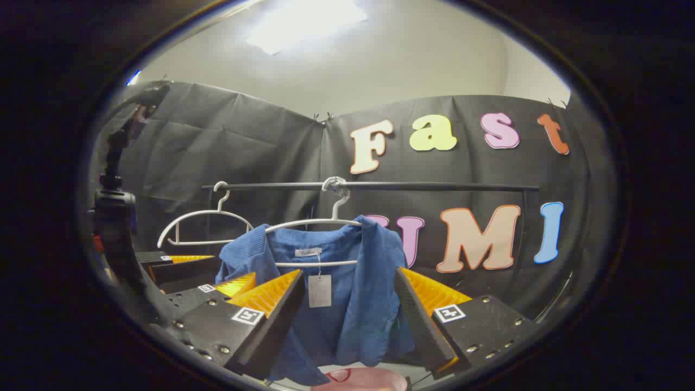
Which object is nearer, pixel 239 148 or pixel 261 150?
pixel 239 148

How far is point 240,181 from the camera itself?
27.30 inches

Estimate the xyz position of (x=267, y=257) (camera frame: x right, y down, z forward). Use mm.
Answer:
(-126, 102, 233)

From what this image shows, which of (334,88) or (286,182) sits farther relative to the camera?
(334,88)

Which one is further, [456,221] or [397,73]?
[397,73]

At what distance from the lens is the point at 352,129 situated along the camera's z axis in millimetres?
1019

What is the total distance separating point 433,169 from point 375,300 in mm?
629

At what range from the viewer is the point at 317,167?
1075 millimetres

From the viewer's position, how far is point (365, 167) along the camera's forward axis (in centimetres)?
89.3

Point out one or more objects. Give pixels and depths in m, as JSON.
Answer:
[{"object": "rail", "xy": [434, 186], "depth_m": 0.305}]

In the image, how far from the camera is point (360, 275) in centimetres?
32.9

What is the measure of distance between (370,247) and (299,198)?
2.191 feet

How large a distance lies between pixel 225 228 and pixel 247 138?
0.53 metres

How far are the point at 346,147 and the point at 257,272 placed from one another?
0.94m

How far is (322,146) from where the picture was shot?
1.14 meters

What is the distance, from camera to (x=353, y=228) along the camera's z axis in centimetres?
35.7

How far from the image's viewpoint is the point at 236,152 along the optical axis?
0.69m

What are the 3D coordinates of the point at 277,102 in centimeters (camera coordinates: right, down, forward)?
(-51.8, -79.5, 98.6)
